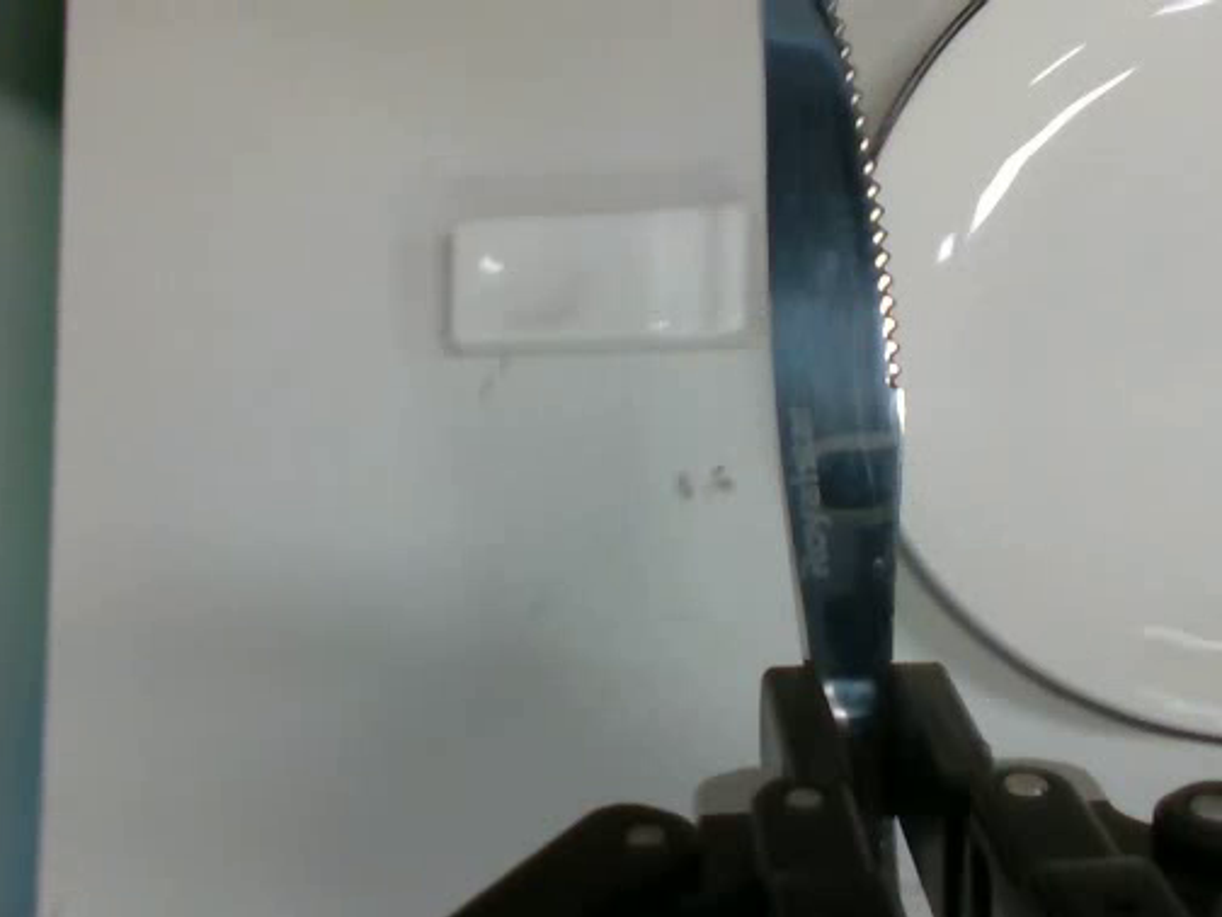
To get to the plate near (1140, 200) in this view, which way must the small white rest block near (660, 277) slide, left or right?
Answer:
right
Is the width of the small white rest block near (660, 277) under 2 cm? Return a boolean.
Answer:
False
